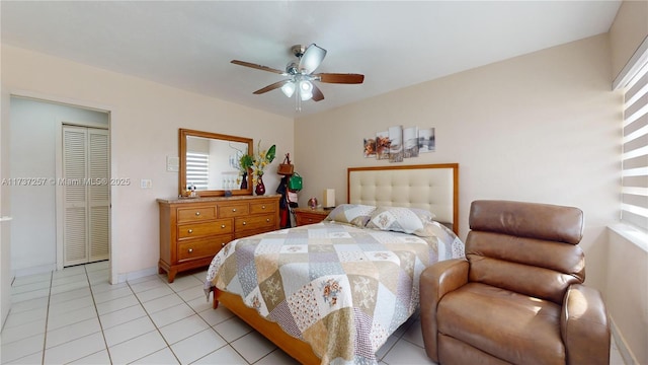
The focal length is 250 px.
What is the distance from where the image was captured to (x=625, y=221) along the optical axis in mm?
2012

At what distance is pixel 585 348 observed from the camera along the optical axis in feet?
3.68

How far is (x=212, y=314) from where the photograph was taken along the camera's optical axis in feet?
7.48

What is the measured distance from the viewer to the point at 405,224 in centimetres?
256

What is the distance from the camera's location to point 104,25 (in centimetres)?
203

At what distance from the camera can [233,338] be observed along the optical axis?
194cm

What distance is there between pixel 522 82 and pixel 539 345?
7.83 ft

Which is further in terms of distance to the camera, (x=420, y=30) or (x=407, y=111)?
(x=407, y=111)

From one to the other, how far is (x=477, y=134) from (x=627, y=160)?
1117 mm

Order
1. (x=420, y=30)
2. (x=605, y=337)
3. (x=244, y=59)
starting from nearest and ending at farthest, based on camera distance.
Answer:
(x=605, y=337)
(x=420, y=30)
(x=244, y=59)

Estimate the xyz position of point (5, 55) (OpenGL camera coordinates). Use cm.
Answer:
(-299, 119, -233)

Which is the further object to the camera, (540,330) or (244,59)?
(244,59)

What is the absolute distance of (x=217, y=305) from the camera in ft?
7.86

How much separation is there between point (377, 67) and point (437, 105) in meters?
0.92

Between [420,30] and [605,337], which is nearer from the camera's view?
[605,337]

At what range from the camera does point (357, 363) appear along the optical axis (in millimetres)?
1315

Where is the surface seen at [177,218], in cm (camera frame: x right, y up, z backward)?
(-177, -44, -300)

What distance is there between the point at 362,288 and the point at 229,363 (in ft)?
3.51

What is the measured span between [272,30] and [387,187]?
7.40 ft

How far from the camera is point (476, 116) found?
2.76 m

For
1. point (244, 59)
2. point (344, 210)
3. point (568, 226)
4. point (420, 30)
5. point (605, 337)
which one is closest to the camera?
point (605, 337)

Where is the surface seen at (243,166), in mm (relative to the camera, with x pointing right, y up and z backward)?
(-1309, 255, -4027)

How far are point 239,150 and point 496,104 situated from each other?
3540mm
